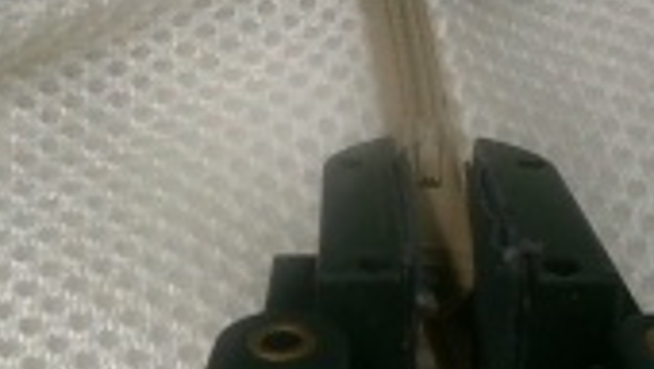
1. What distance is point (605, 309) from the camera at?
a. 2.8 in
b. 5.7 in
a
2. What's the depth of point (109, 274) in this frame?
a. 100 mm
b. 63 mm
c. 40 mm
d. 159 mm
a
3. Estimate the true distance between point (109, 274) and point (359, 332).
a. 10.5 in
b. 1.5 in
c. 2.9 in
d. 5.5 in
b
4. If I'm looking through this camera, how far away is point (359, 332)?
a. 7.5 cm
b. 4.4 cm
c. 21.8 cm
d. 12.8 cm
a
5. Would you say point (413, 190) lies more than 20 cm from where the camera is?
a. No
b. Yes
a
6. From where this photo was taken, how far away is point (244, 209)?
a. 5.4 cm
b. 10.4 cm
b
